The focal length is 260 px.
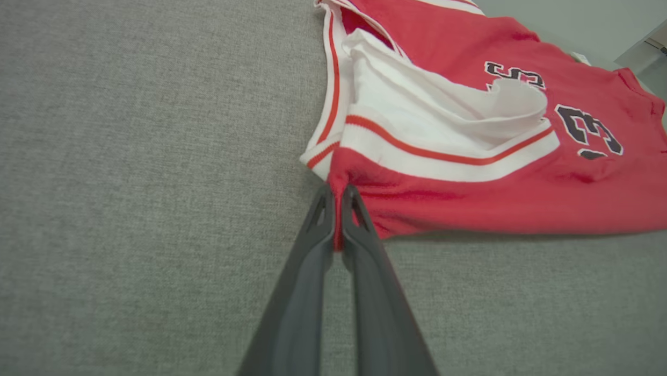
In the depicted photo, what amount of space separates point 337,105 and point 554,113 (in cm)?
20.1

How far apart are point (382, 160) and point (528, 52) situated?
274 millimetres

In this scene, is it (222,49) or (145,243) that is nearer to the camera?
(145,243)

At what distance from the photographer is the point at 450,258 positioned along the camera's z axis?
14.7cm

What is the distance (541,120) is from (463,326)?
134 mm

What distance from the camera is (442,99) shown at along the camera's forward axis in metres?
0.156

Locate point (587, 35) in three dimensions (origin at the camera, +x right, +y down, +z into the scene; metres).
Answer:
(0.786, -0.470, 0.761)

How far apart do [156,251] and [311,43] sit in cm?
15.9

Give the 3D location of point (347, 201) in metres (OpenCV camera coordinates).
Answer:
(0.005, 0.005, 0.094)

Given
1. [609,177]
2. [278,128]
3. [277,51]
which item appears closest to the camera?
[278,128]

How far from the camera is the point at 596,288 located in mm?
173

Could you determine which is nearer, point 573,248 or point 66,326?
point 66,326

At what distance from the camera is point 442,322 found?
0.135 meters

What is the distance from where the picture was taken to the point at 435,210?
129 millimetres

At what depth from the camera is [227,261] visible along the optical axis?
11.7cm

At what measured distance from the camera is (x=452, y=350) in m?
0.133

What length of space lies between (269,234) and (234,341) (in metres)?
0.046

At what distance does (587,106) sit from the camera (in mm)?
251

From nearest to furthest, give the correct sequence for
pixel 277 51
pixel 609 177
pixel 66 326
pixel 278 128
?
pixel 66 326 < pixel 278 128 < pixel 277 51 < pixel 609 177

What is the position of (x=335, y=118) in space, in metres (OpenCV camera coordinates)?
(0.001, -0.040, 0.150)

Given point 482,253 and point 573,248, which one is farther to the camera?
point 573,248

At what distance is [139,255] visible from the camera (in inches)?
4.26

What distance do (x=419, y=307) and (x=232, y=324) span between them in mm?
89
